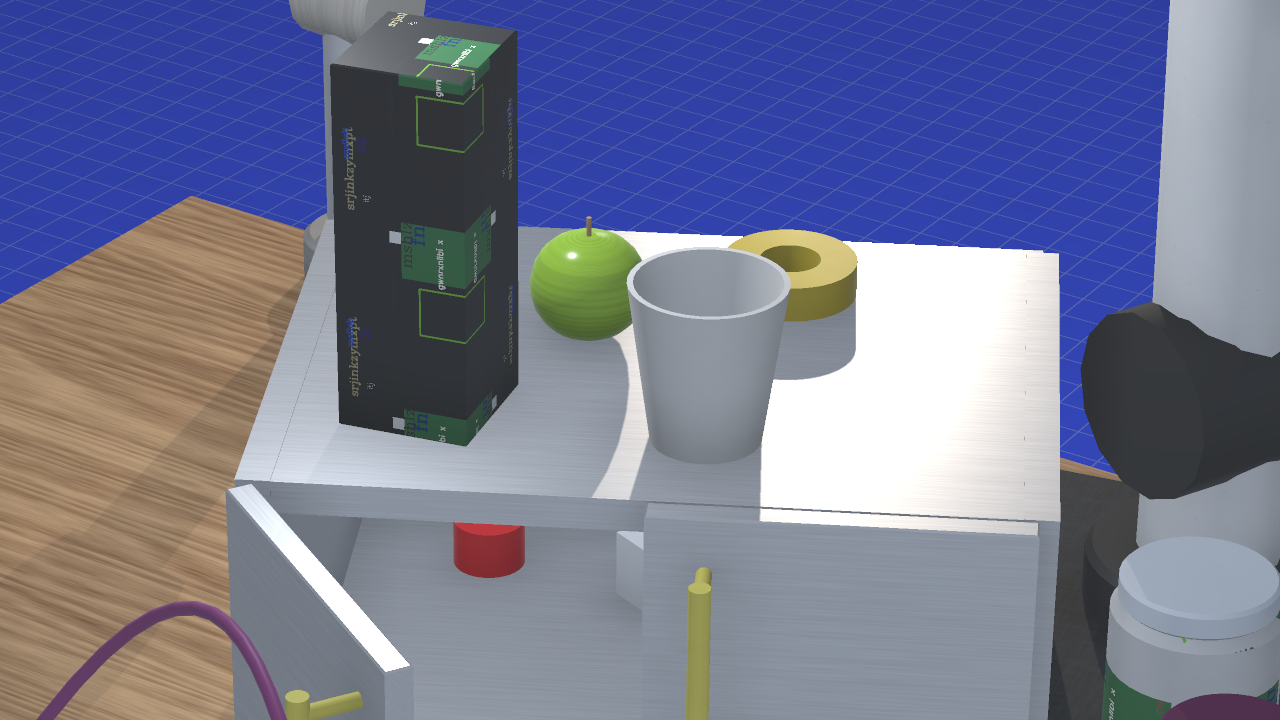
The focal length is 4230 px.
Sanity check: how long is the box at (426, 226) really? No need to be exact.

0.2 m

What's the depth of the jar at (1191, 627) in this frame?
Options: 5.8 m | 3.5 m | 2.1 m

2.1 m

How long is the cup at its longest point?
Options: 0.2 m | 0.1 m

0.1 m

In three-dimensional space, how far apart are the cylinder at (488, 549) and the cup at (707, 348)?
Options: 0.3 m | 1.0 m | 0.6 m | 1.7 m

0.3 m

